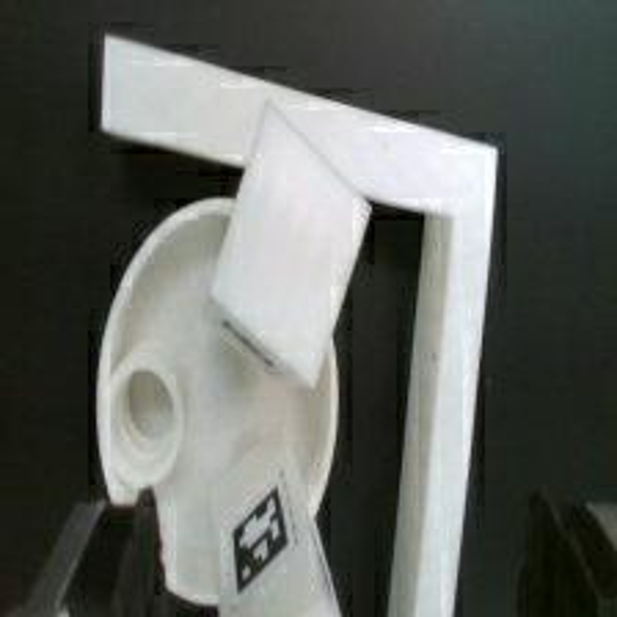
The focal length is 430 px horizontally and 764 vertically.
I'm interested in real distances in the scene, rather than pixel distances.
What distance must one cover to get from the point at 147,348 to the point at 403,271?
12.9cm

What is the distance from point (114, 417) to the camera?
0.184 metres

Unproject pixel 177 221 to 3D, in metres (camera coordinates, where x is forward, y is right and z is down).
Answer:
(0.179, -0.056, -0.019)

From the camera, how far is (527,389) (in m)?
0.250

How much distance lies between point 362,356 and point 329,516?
0.170 ft

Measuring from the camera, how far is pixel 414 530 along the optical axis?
0.221 meters

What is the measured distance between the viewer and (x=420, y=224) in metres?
0.232

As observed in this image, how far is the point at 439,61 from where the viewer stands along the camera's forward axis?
227 mm

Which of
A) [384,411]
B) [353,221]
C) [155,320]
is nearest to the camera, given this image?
[353,221]

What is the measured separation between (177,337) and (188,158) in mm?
48

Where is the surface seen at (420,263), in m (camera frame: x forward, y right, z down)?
(0.233, 0.058, -0.012)

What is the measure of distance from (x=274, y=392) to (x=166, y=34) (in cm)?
10.8

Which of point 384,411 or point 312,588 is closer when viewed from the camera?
point 312,588

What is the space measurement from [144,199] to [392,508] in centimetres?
15.7

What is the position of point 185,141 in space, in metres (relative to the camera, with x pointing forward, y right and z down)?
(0.178, -0.052, -0.037)

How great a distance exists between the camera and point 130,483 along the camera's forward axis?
18.4 centimetres

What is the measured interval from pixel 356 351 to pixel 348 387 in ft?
0.038

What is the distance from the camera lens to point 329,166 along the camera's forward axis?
127 mm

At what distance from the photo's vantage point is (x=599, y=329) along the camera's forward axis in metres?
0.256

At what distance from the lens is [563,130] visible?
0.242 metres

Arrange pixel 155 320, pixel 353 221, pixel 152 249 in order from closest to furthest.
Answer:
pixel 353 221 → pixel 152 249 → pixel 155 320

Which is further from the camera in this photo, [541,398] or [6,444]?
[541,398]
